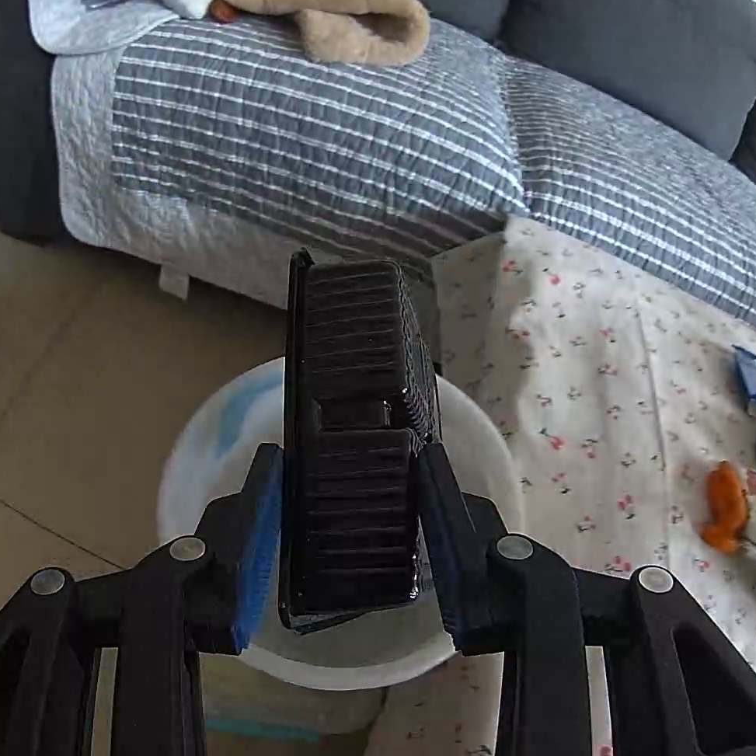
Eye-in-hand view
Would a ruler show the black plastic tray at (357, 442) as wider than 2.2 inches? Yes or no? No.
